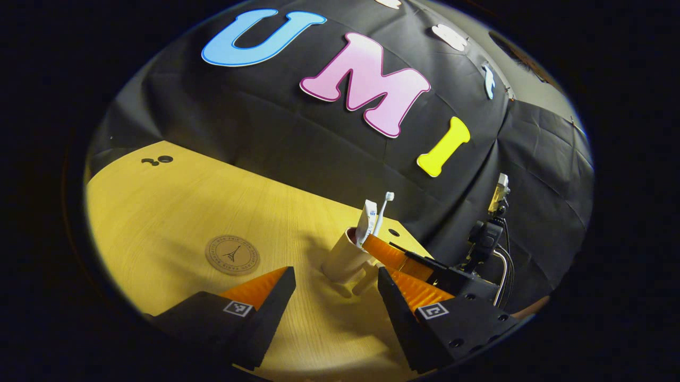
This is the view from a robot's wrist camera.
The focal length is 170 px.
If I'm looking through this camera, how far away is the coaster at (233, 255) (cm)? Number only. 20.5
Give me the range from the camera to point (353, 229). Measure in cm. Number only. 26.8
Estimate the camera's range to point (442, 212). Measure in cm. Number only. 79.7
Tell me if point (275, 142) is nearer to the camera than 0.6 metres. yep
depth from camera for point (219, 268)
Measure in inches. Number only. 6.7
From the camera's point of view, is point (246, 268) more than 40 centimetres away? nope
